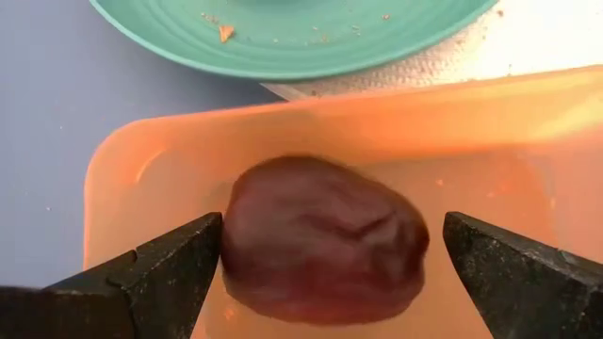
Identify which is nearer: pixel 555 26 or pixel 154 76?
pixel 555 26

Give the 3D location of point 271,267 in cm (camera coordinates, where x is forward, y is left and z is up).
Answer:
(9.3, 0.9, -2.9)

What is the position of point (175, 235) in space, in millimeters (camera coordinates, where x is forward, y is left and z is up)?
(83, 35, -18)

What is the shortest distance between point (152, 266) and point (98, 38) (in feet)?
0.605

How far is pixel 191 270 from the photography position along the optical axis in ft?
0.274

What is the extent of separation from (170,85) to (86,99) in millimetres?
54

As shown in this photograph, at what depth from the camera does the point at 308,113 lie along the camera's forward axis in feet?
0.292

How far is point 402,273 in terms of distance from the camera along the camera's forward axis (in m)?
0.095

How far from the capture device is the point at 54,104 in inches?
7.18

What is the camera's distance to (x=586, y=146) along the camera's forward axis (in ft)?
0.412

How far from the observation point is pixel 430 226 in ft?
0.457

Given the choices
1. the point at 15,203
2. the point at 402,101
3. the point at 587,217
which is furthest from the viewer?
the point at 15,203

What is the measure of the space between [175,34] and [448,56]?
14.2 cm

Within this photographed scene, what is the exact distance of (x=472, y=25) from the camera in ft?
0.504

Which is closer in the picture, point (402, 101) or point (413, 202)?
point (402, 101)

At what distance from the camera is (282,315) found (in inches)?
3.73

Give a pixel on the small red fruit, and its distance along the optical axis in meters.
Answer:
(324,239), 0.093 meters

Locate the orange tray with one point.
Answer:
(141, 150)
